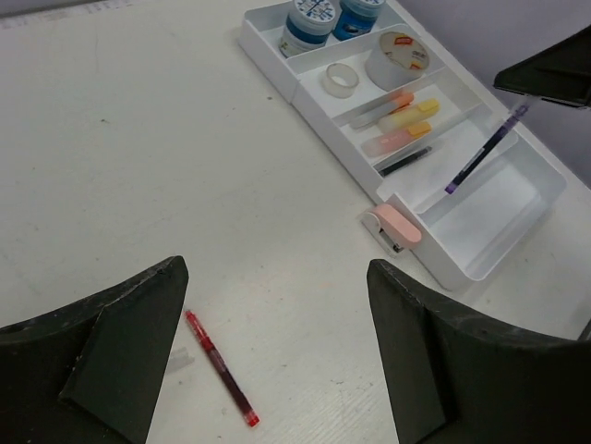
Question: Which one is closer up, the spot at pixel 440,413 or the spot at pixel 199,257?
Answer: The spot at pixel 440,413

Question: distance camera the spot at pixel 63,89
[inches]
Answer: Approximately 16.1 in

Question: How far is the spot at pixel 161,339 from where the picture was taken (inches)?
Answer: Approximately 4.8 in

Question: How far into the scene is the spot at pixel 480,200, counting from the camera (inches)?
Answer: Approximately 19.9 in

Question: Give me the range from the camera to the spot at pixel 556,278. [inches]
Answer: Approximately 19.0 in

Question: Q: distance between the spot at pixel 63,89 and the spot at pixel 440,413 (inches)?
Answer: Approximately 19.0 in

